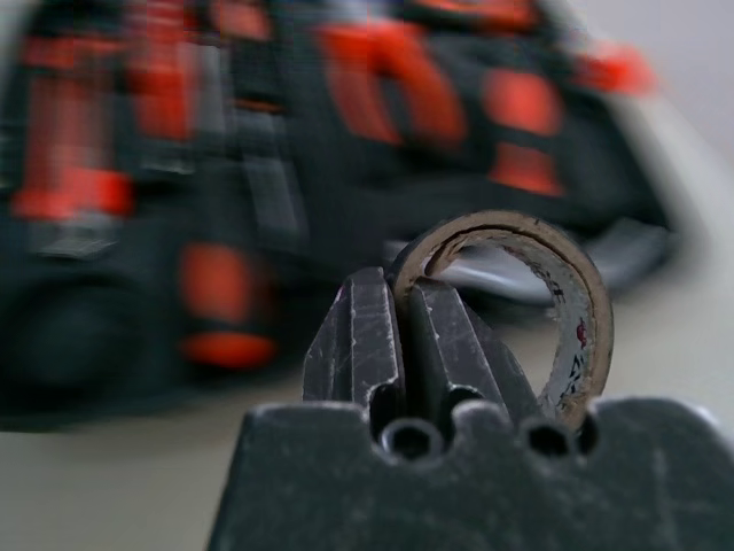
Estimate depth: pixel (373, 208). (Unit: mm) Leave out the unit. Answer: 187
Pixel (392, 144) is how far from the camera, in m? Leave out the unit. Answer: 0.210
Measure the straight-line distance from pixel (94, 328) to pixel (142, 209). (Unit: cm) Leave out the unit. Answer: 5.4
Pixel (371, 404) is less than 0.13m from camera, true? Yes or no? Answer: Yes.
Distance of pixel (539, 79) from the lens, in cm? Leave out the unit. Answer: 22.6
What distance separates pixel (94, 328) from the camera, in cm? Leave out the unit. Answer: 16.5
